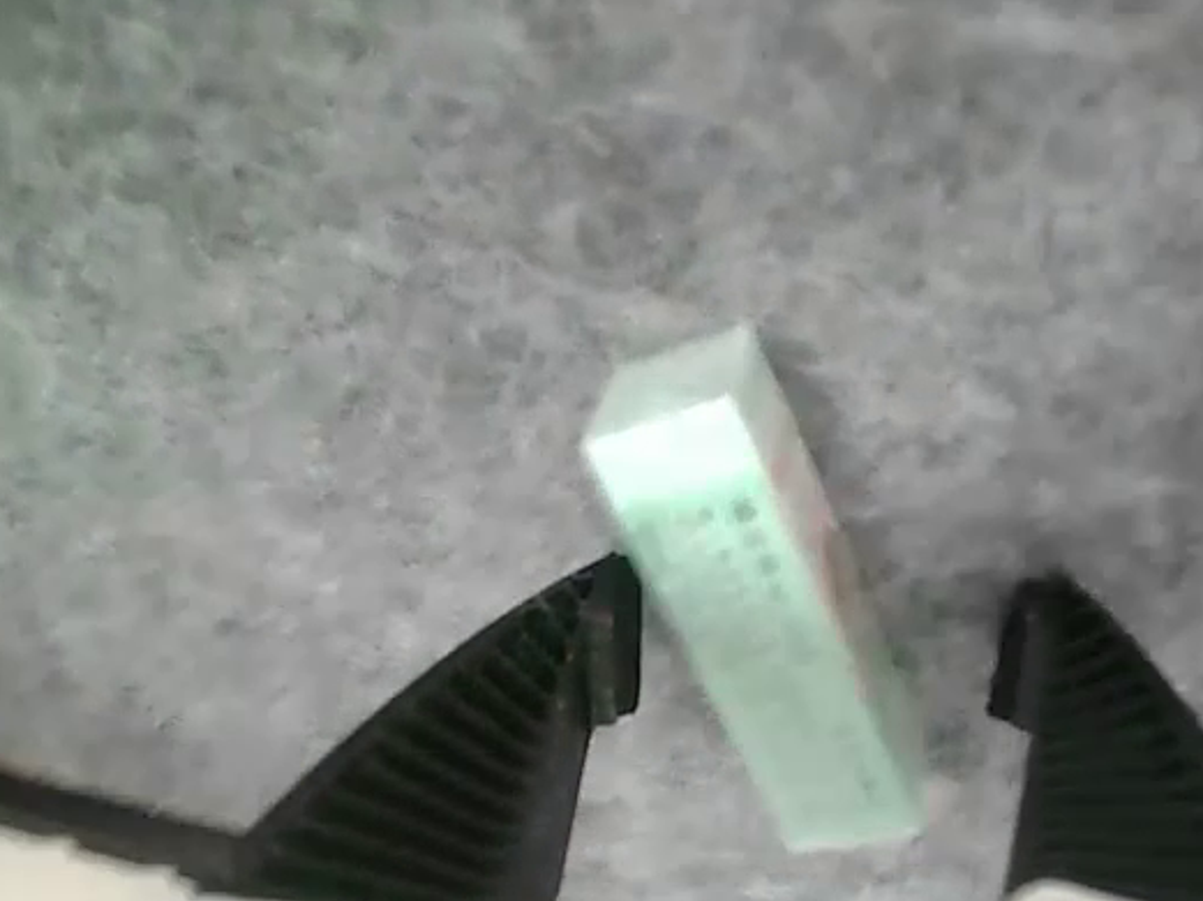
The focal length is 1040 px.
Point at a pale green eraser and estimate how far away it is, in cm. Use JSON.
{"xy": [765, 606], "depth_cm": 10.7}
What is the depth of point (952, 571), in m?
0.121
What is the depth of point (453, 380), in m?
0.114
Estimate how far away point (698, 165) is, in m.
0.100
